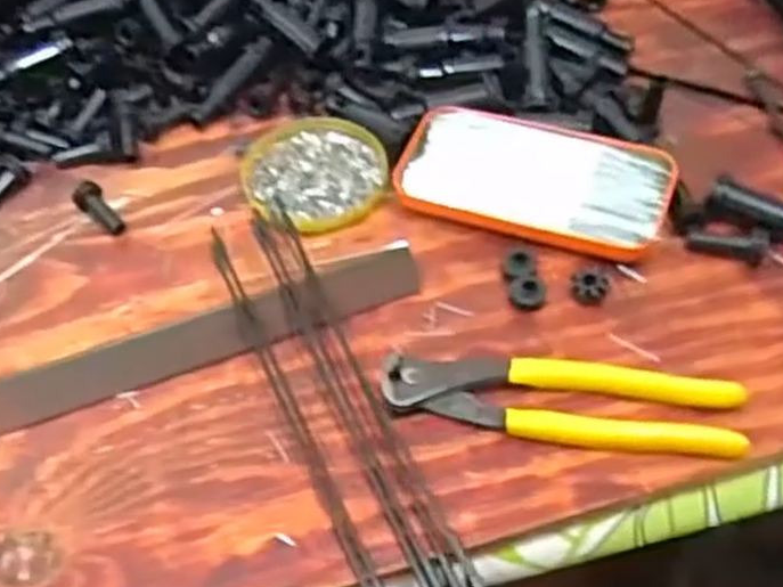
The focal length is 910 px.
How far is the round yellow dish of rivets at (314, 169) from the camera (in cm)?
53.9
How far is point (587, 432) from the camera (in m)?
0.424
